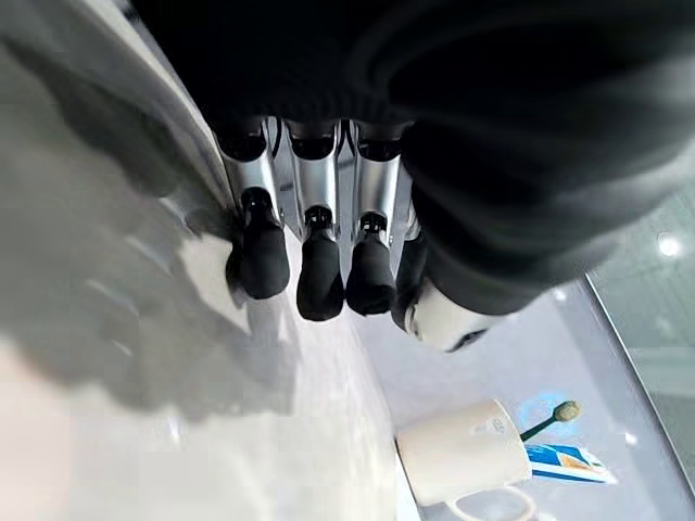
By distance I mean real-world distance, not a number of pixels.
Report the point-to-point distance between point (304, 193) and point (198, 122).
Approx. 5 cm.

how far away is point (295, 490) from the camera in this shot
Approx. 11 cm.

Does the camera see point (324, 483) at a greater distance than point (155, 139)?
Yep.

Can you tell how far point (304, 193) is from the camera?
Approx. 13 cm.

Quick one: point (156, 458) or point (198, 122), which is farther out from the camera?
Point (198, 122).

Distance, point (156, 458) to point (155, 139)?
Approx. 8 cm.

